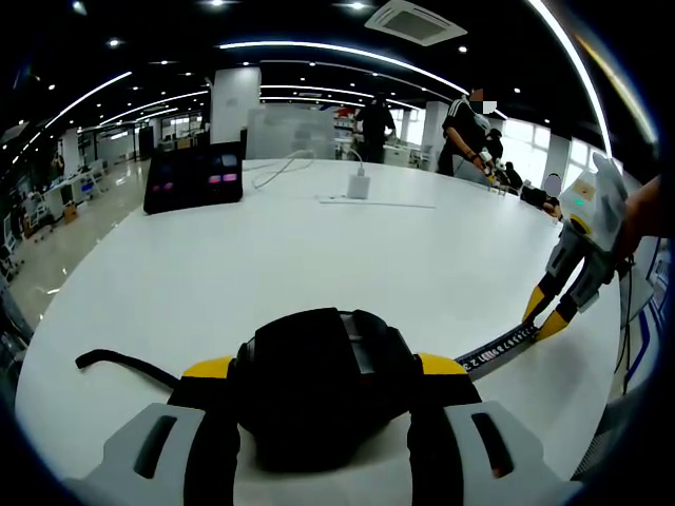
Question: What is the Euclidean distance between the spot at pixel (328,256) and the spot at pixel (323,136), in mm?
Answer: 957 millimetres

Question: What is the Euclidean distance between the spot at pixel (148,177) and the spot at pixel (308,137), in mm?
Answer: 829 millimetres

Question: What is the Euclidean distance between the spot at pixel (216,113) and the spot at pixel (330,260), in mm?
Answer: 4826 millimetres

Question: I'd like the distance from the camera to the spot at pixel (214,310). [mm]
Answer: 184 millimetres

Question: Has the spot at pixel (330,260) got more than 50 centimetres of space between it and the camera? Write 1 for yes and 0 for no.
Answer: 0

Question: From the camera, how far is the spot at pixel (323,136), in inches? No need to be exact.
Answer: 40 inches

